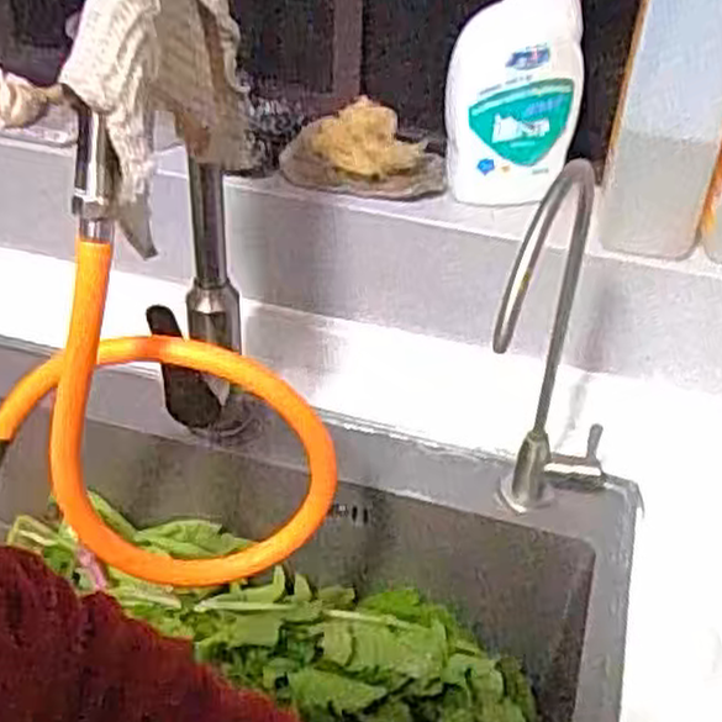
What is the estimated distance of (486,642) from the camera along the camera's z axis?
769mm

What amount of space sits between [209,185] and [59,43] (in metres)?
0.28

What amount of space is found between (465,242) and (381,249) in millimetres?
75

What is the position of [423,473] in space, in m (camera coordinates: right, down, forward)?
(0.051, 0.091, 0.761)

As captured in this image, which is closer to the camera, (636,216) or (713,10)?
(713,10)

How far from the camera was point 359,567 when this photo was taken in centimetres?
78.3

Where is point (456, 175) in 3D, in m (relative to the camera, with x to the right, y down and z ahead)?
(0.076, -0.148, 0.738)

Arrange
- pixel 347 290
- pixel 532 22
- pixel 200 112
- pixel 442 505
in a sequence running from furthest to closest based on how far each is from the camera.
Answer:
pixel 347 290 > pixel 442 505 > pixel 532 22 > pixel 200 112

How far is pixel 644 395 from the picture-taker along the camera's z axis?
76.6cm

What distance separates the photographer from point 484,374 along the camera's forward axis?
0.80 metres

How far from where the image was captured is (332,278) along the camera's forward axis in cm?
81.9

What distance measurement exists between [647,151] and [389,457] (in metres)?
0.32

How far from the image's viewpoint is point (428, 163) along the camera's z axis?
0.77m

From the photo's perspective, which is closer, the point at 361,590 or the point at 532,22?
the point at 532,22

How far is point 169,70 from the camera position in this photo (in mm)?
505

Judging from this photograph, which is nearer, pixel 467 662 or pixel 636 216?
pixel 636 216

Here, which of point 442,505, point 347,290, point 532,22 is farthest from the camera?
point 347,290

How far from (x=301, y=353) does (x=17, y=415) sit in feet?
0.96

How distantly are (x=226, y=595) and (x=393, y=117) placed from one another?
0.42m

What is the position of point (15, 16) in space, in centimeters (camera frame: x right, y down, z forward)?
(-29.5, -29.4, 80.2)

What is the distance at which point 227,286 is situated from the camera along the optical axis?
2.314 ft

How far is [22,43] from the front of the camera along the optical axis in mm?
831

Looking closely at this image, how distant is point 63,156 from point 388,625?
480 millimetres
